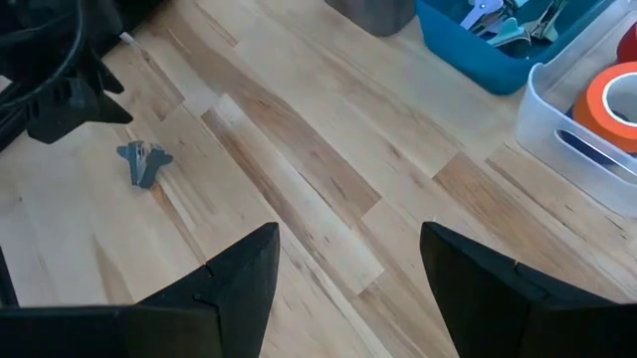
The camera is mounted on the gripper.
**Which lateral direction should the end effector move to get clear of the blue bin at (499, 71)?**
left

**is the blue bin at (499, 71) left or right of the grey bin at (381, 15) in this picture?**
right

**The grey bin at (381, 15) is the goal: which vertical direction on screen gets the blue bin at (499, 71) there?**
up

